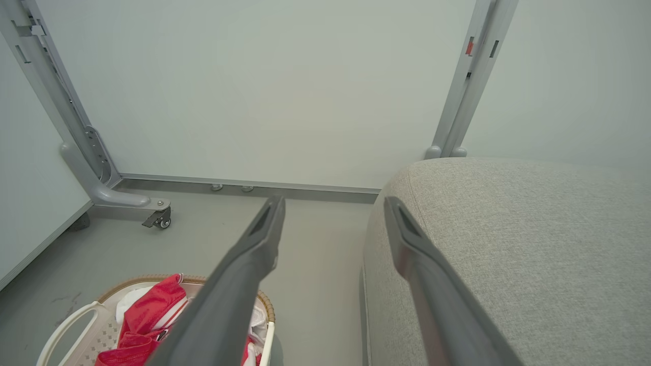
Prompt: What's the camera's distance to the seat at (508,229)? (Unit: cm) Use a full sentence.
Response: From where the picture was taken, the seat at (508,229) is about 26.6 centimetres away.

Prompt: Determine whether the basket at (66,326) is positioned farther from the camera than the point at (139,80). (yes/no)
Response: no

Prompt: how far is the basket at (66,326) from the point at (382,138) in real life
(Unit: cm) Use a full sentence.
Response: A straight line from the point at (382,138) to the basket at (66,326) would be 71.2 centimetres long.

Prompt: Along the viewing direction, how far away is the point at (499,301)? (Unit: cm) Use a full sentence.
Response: Measured from the camera, the point at (499,301) is 20.9 centimetres away.

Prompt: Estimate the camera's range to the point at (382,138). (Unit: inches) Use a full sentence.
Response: The camera sees the point at (382,138) at a depth of 26.9 inches.

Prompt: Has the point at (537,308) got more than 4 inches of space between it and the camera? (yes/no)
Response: yes

